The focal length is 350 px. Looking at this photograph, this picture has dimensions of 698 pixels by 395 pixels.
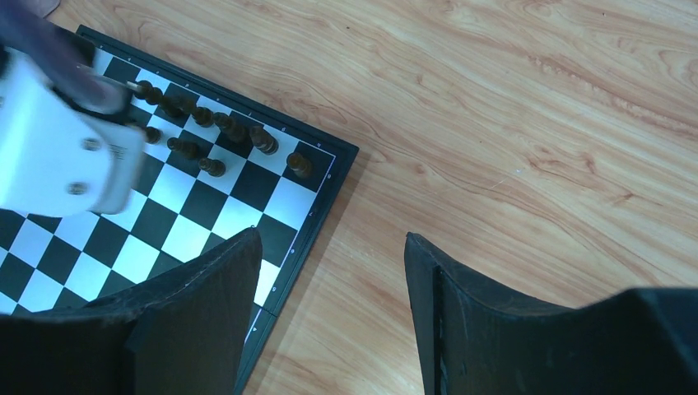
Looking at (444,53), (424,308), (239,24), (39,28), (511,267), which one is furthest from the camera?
(239,24)

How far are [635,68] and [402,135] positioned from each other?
0.205 metres

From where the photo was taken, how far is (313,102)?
33.5cm

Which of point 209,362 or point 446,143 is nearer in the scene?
point 209,362

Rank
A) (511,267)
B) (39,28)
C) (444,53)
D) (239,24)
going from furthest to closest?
1. (239,24)
2. (444,53)
3. (511,267)
4. (39,28)

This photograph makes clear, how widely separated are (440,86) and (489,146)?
69 millimetres

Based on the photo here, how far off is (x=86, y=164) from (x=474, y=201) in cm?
27.1

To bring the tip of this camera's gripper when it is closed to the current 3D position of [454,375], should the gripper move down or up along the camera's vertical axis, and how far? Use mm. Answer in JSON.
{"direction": "down", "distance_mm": 23}

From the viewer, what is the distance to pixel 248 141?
316 mm

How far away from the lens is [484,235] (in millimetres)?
300

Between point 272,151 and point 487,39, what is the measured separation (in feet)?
0.718

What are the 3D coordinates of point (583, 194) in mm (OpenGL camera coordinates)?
(199, 1, -293)

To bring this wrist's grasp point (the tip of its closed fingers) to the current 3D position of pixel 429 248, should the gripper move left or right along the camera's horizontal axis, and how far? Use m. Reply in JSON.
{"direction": "right", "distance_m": 0.034}

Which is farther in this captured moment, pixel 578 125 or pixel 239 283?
pixel 578 125

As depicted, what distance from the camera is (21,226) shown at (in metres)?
0.337

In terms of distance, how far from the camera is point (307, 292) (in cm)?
31.4

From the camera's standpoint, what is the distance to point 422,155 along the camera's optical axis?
0.315 m

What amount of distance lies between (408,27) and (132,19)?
0.958 ft

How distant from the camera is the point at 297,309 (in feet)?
1.029

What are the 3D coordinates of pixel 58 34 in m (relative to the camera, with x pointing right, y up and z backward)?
(-0.134, 0.075, -0.163)

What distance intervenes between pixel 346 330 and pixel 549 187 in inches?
8.37

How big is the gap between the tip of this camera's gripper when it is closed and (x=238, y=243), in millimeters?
41

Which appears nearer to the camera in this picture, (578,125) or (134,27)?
(578,125)

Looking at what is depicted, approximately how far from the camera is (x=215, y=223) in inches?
12.24

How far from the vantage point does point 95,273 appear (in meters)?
0.321

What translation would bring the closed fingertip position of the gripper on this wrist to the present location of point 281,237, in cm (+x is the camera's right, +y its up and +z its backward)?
(-4.9, -1.8, -15.3)

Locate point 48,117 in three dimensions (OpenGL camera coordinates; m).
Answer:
(-0.114, 0.030, -0.134)
